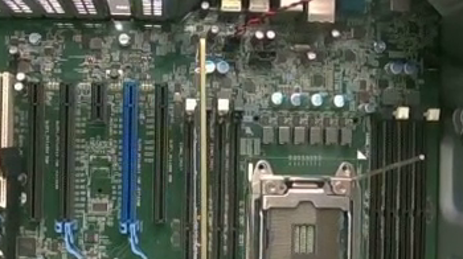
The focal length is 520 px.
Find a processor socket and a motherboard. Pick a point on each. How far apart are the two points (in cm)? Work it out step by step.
Processor socket: pixel (303, 234), depth ≈ 34.4 cm
Motherboard: pixel (319, 144), depth ≈ 34.7 cm
Offset in the image plane ≈ 6.1 cm
Depth offset = 34.7 - 34.4 = 0.3 cm
Total distance = sqrt(offset in the image plane^2 + depth offset^2) = sqrt(6.1^2 + 0.3^2) = 6.1 cm
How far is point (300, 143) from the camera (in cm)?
34.4
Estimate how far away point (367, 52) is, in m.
0.350
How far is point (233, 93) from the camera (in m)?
0.346
